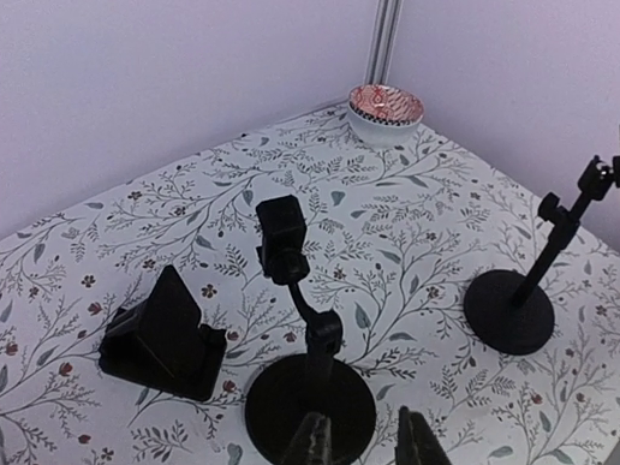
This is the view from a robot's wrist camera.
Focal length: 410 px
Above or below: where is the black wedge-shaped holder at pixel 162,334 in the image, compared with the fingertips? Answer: above
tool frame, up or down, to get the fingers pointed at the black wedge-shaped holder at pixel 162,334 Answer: down
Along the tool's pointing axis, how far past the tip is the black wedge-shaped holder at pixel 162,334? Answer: ~14.8 centimeters
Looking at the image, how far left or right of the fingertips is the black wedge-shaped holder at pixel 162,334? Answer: left 15.1 centimeters
